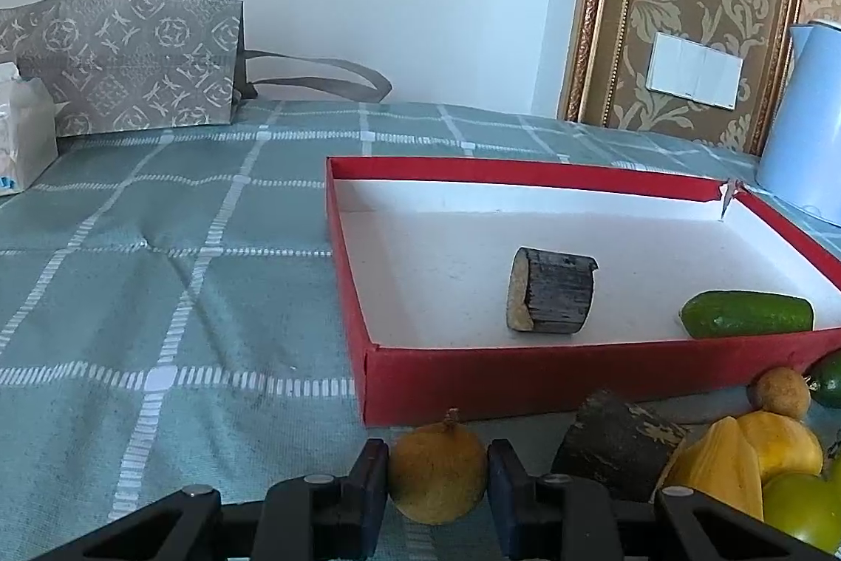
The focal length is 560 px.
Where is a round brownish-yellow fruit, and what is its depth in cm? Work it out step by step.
Pixel: (438, 474)
Opposite edges: (417, 428), (460, 518)
Apparent span = sqrt((460 - 417)**2 + (518 - 428)**2) = 100 px
Physical span ~ 2.7 cm
Depth = focal length * physical span / apparent span = 560 * 2.7 / 100 = 15.1 cm
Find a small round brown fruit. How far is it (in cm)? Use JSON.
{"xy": [778, 394], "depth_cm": 20.4}
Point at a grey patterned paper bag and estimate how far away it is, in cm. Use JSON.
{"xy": [132, 65], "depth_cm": 40.0}
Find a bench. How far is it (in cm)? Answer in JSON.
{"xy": [72, 301], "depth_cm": 22.2}
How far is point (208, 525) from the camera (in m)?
0.084
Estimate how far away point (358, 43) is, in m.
0.708
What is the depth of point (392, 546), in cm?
14.6
